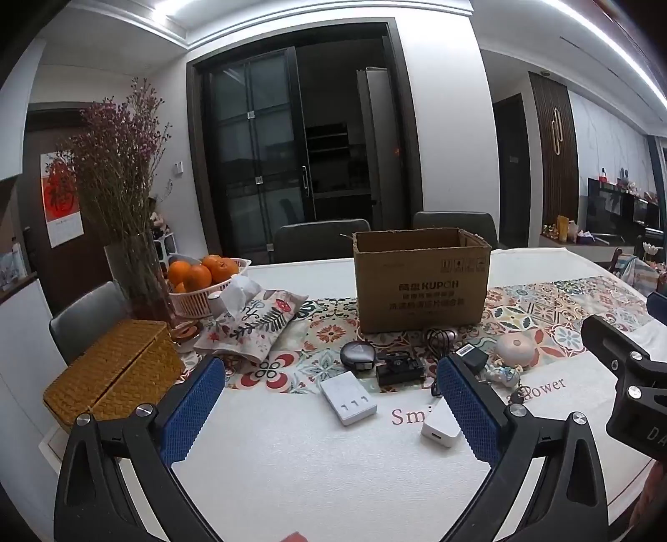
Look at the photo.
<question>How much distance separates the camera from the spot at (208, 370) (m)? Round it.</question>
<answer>0.09 m</answer>
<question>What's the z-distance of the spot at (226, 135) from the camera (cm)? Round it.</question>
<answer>153 cm</answer>
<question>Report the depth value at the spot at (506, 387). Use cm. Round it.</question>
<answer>27 cm</answer>
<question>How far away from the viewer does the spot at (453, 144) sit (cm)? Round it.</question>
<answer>133 cm</answer>
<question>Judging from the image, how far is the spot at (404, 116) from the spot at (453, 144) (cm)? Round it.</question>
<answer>35 cm</answer>
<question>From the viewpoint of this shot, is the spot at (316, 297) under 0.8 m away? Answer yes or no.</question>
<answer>yes</answer>
